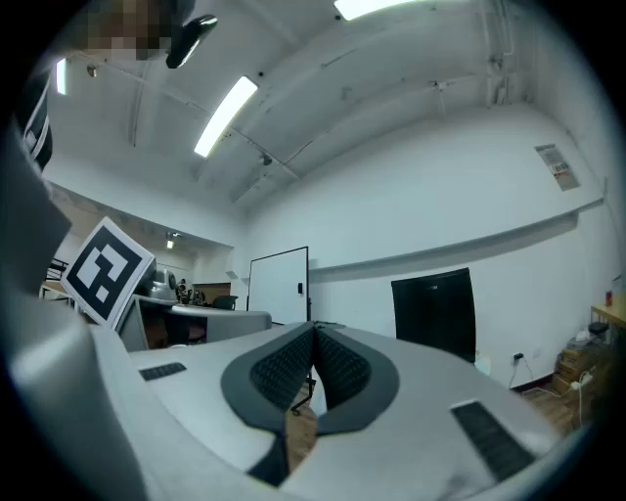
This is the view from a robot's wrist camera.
From where the picture was taken, point (432,224) is about 103 centimeters away.
Seen from the camera, point (275,227) lies at a depth of 238 centimeters.
Looking through the camera, point (332,175) is about 188 centimeters away.
Point (207,170) appears at a camera distance of 222 centimeters.
The distance separating point (427,139) and point (338,251) is roughly 162 centimeters.
